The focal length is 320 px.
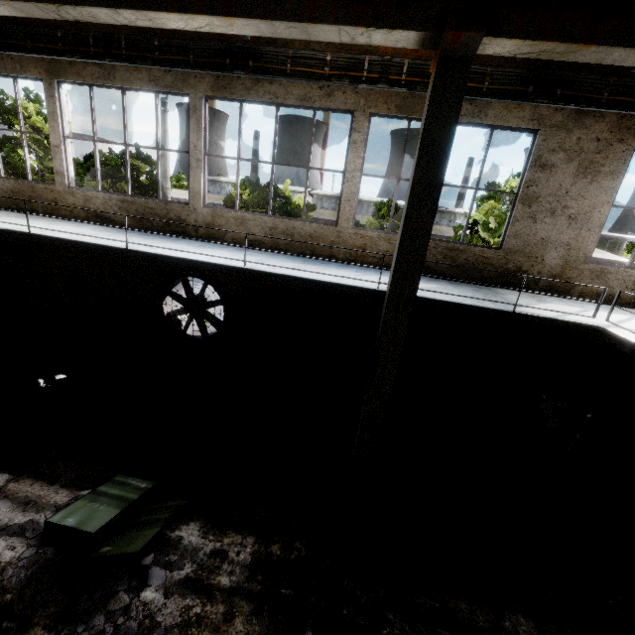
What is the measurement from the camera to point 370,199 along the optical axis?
1896 inches

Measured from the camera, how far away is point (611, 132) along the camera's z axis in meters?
6.78

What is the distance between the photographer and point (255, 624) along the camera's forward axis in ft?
14.0

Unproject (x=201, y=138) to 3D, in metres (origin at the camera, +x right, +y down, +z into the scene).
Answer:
(-2.95, -4.57, 8.09)

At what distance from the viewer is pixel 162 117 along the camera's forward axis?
1239cm

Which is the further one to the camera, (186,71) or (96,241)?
(186,71)

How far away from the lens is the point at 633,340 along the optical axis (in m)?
4.96

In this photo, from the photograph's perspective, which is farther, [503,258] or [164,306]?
[164,306]

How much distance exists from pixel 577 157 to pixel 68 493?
12.2 metres

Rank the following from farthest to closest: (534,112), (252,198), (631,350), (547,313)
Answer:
(252,198)
(534,112)
(547,313)
(631,350)

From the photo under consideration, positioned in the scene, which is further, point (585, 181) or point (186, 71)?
point (186, 71)

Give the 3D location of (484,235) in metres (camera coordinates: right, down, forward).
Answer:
(11.78, -5.77, 22.38)

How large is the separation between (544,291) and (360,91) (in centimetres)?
652

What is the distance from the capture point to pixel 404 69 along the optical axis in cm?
693

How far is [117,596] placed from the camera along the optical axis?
4.34m

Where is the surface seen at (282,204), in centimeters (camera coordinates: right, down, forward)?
(-278, -889, 2506)

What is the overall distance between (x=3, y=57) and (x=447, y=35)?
36.6 feet

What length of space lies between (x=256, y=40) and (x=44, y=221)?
7.19 meters

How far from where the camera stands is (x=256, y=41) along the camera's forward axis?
7.28 m

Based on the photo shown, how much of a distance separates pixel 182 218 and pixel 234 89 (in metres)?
3.46

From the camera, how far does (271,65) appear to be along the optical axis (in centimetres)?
730

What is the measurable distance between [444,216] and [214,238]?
46417 millimetres

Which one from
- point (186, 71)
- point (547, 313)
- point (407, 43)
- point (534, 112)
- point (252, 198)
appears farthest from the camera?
point (252, 198)
